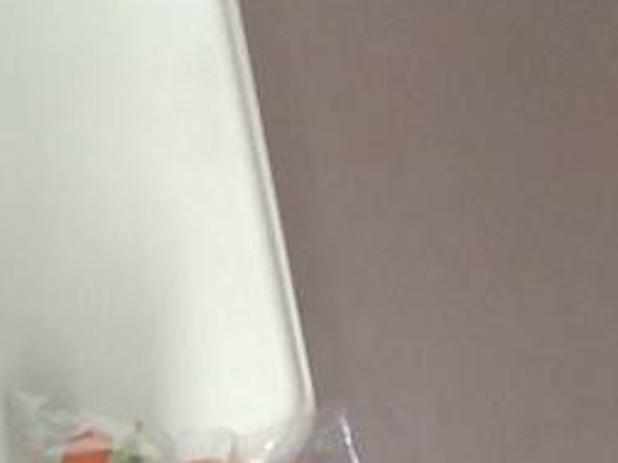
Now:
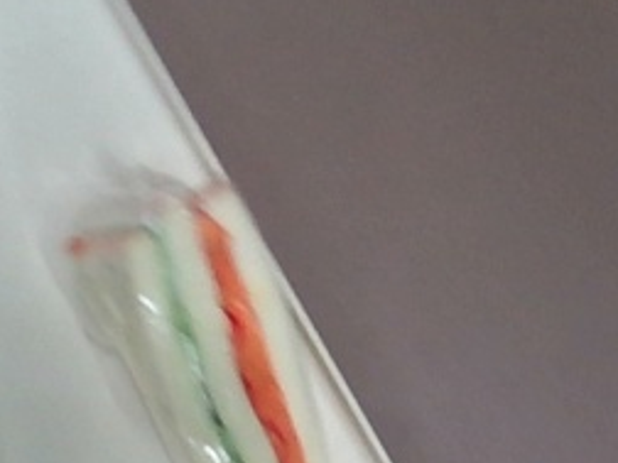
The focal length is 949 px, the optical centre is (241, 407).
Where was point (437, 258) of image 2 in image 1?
[379, 80]
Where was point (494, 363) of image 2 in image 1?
[395, 185]
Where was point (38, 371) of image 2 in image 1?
[4, 55]
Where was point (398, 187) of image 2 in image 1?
[367, 8]
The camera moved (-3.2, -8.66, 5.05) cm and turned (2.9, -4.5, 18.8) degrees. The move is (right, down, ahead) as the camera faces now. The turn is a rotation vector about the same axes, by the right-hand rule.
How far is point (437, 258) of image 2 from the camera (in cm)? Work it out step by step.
In image 1: (379, 80)
Lens distortion: small
With the camera's turn undone = (379, 80) rotated by (-2.9, 4.5, -18.8) degrees = (347, 90)
Disparity in y = 90 - 258 = -168 px
Pixels from centre = 90 - 407 = -317 px
Depth = (focal length * move down - pixels from centre * move ahead) / disparity = (949 * (-8.66) - (-317) * 5.05) / (-168) = (-8218.34 - (-1600.85)) / (-168) = -6617.49 / (-168) = 39.4 cm
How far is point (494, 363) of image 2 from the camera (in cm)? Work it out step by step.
In image 1: (395, 185)
Lens distortion: small
With the camera's turn undone = (395, 185) rotated by (-2.9, 4.5, -18.8) degrees = (396, 182)
Disparity in y = 182 - 363 = -181 px
Pixels from centre = 182 - 407 = -225 px
Depth = (focal length * move down - pixels from centre * move ahead) / disparity = (949 * (-8.66) - (-225) * 5.05) / (-181) = (-8218.34 - (-1136.25)) / (-181) = -7082.09 / (-181) = 39.1 cm
